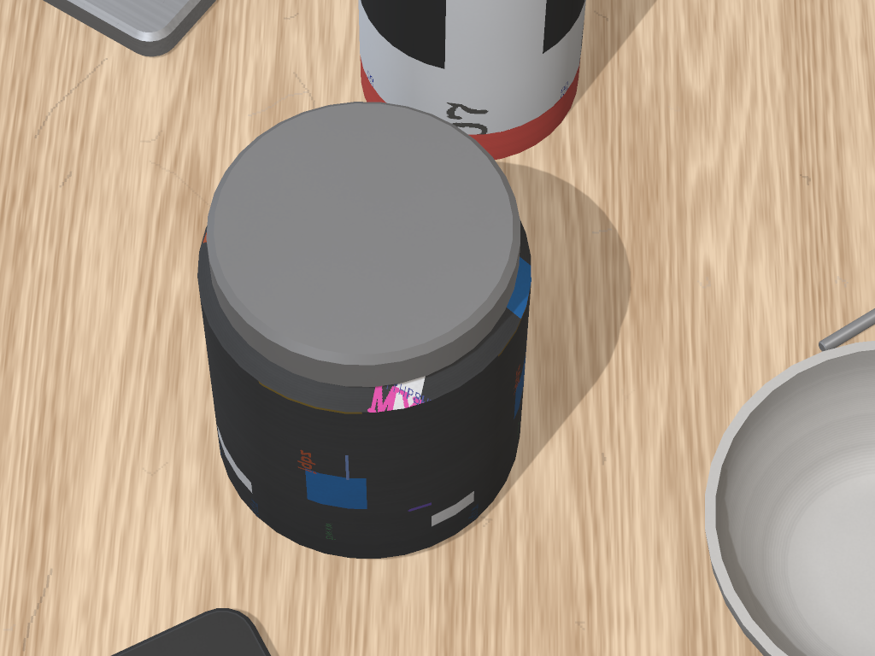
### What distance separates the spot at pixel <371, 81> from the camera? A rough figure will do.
Maybe 830 mm.

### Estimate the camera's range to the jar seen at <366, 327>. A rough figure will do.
It's about 674 mm away.

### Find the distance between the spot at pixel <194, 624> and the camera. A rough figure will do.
Maybe 744 mm.

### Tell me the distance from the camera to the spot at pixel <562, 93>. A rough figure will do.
About 828 mm.

